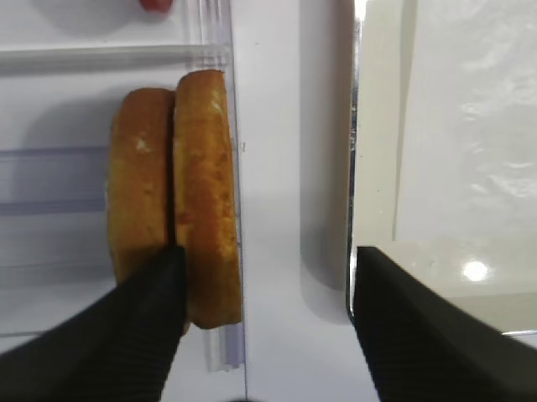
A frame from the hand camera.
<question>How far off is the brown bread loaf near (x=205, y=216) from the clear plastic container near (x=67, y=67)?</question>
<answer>approximately 130 millimetres</answer>
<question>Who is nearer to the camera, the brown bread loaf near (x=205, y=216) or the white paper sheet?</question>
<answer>the brown bread loaf</answer>
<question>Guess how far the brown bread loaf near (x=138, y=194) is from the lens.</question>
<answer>approximately 120 millimetres</answer>
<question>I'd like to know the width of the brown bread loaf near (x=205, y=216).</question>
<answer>approximately 17 millimetres</answer>
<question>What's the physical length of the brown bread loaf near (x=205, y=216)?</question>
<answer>approximately 86 millimetres</answer>
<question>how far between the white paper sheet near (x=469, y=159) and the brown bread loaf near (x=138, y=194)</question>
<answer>approximately 181 millimetres</answer>
